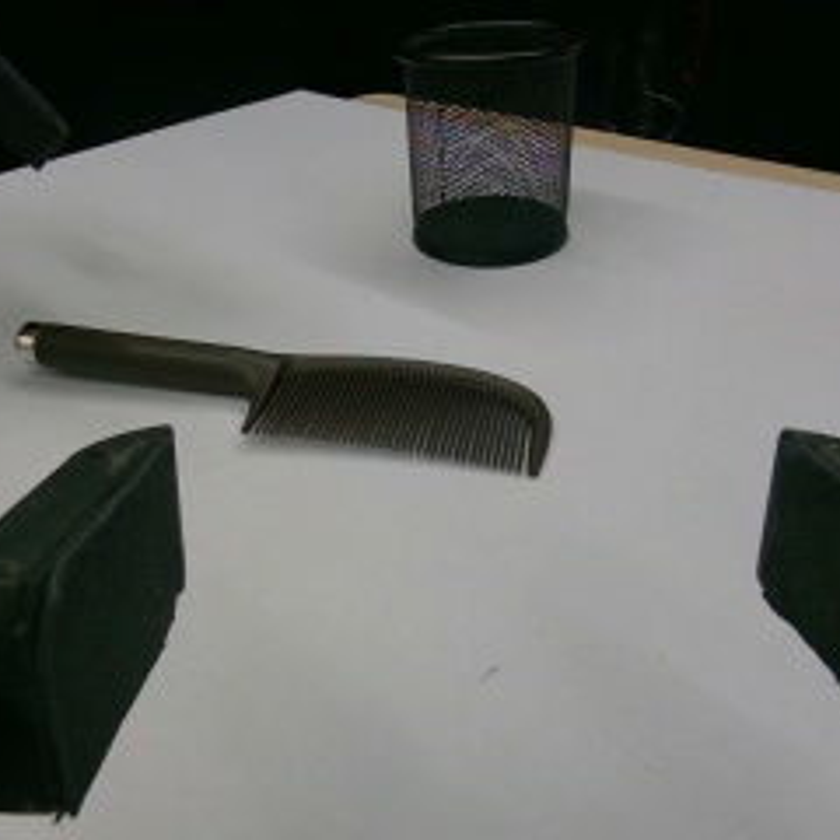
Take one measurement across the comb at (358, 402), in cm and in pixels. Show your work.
True size ≈ 21.1 cm
Opposite edges: (27, 354), (550, 430)
Size in pixels = √((550 - 27)² + (430 - 354)²) = 528 px
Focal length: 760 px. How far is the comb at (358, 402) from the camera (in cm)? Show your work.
Distance = focal length · true size / size in pixels = 760 · 21.1 / 528 = 30.4 cm
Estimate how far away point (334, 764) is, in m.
0.175
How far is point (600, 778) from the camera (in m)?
0.168
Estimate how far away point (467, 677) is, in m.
0.191
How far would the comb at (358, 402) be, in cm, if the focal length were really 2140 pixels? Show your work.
Distance = focal length · true size / size in pixels = 2140 · 21.1 / 528 = 85.5 cm
